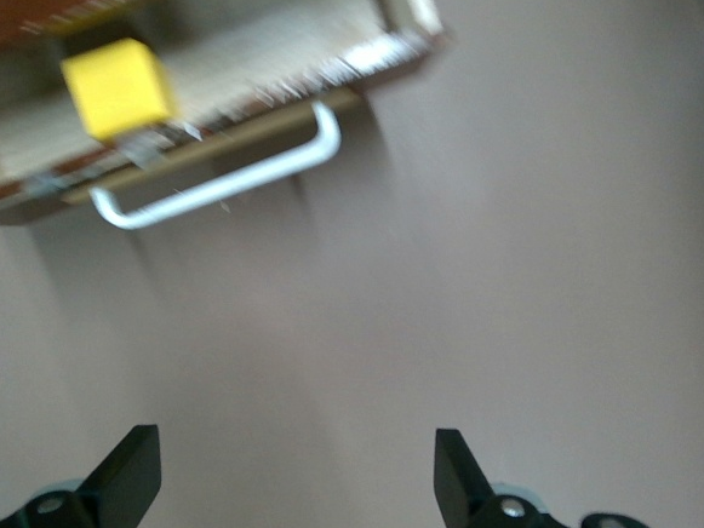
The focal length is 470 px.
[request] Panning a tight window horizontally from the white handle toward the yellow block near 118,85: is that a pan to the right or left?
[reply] left
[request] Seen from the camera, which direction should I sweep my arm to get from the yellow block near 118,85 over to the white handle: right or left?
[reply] right
